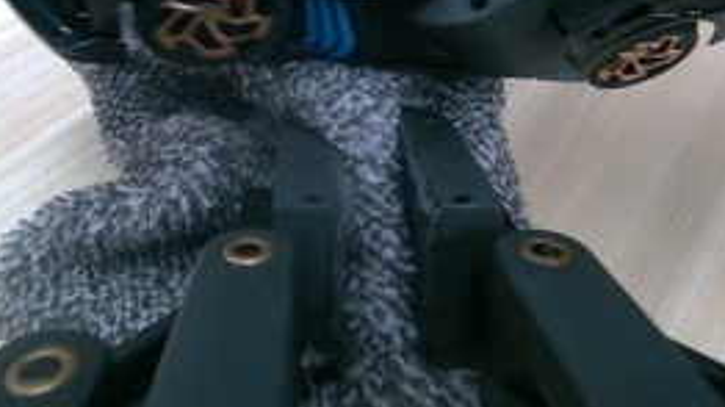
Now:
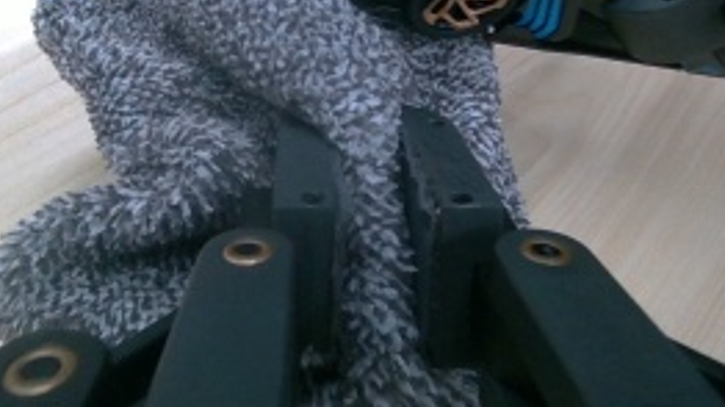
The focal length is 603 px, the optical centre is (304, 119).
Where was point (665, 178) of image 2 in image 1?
[569, 172]
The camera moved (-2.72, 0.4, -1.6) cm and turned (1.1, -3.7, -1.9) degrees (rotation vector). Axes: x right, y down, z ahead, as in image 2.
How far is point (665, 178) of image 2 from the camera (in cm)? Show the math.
Same point in image 1: (569, 172)
Lens distortion: small
With the camera's turn undone = (569, 172) rotated by (-1.1, 3.7, 1.9) degrees = (615, 195)
Shift in x = 615 - 665 = -50 px
Pixels from centre = 615 - 304 = 311 px
Depth = (focal length × move right - pixels from centre × move ahead) / shift = (603 × (-2.72) - 311 × (-1.6)) / (-50) = (-1640.16 - (-497.6)) / (-50) = -1142.56 / (-50) = 22.9 cm
